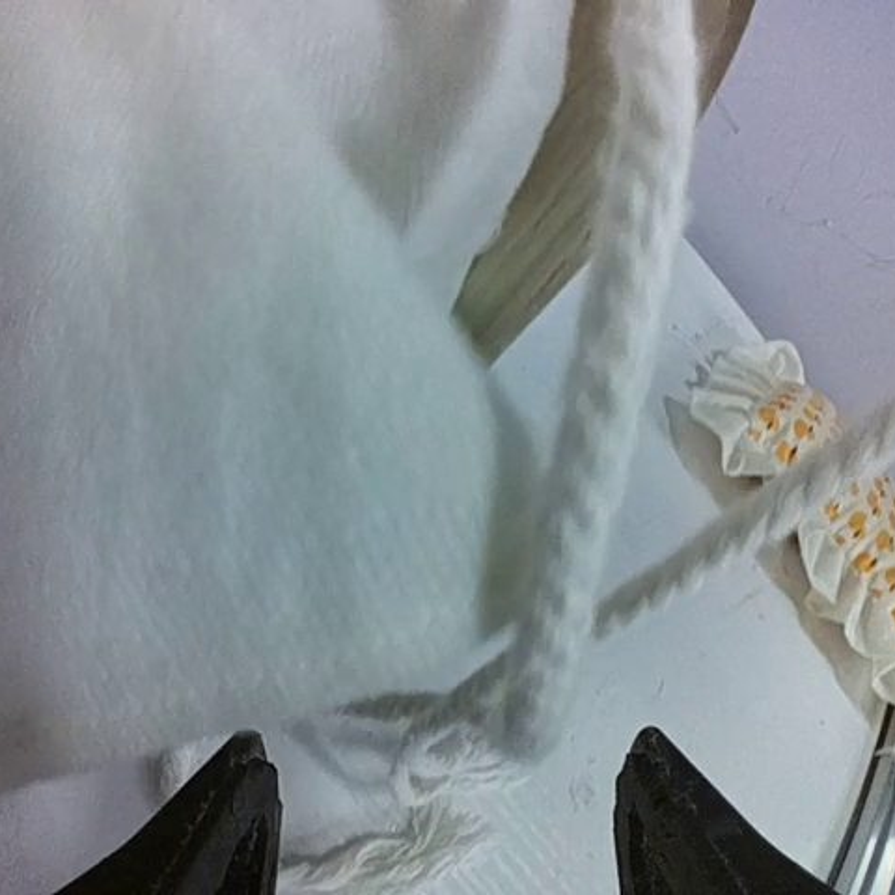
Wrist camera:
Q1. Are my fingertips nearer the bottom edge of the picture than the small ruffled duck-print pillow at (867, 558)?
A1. Yes

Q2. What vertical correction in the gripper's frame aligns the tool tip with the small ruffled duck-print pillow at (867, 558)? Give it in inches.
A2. Down by 4.3 inches

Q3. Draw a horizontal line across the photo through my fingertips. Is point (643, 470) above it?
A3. Yes

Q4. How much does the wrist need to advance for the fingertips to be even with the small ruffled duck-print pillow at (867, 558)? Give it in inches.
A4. About 7.5 inches

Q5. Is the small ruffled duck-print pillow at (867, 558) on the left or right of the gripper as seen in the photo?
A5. Right

